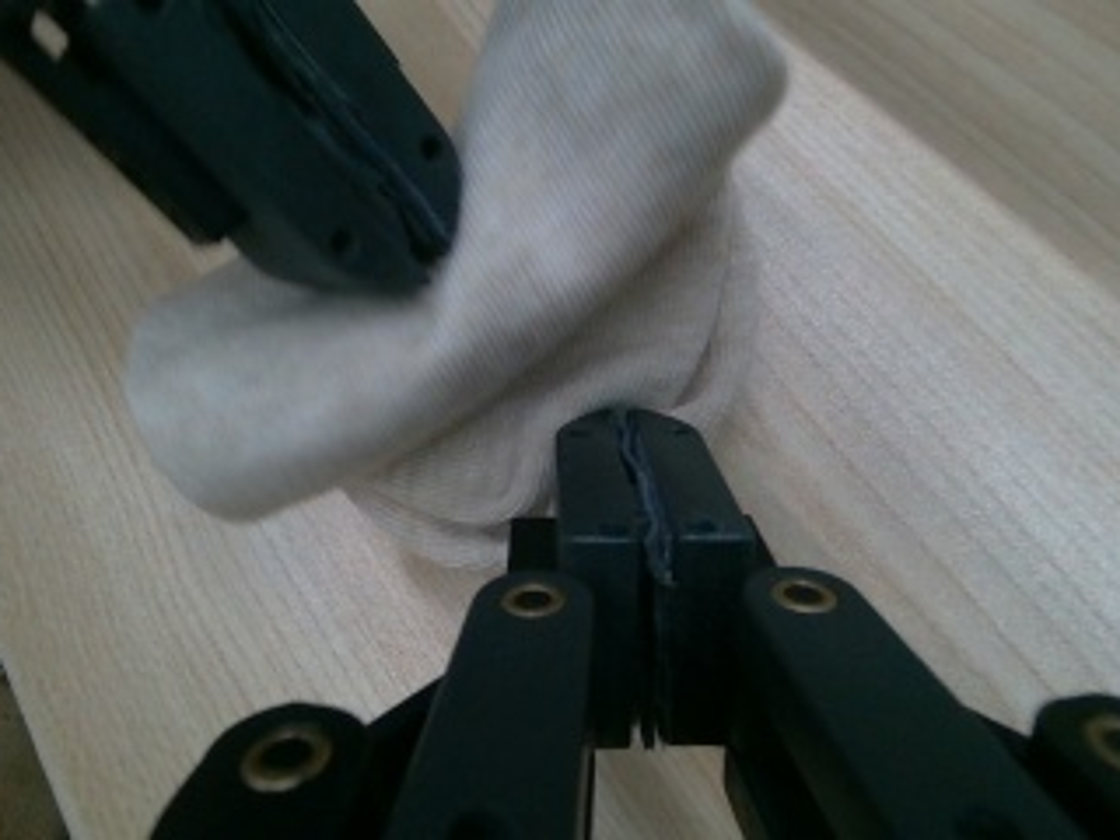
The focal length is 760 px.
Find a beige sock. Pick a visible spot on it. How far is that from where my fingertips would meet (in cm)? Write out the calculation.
Where the fingertips would meet: pixel (615, 464), depth ~ 11.2 cm
Beige sock: pixel (516, 299), depth ~ 8.5 cm
Ahead = object depth - fingertip depth = 8.5 - 11.2 = -2.7 cm
Right of the fingertips ~ -1.3 cm
Down from the fingertips ~ -2.0 cm
Distance = sqrt(ahead**2 + right**2 + down**2) = sqrt((-2.7)**2 + (-1.3)**2 + (-2.0)**2) = 3.6 cm
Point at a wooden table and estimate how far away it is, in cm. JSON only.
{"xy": [1006, 386], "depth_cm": 11.4}
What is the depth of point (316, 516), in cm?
12.5
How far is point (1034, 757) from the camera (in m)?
0.054
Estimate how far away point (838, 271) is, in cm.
12.4
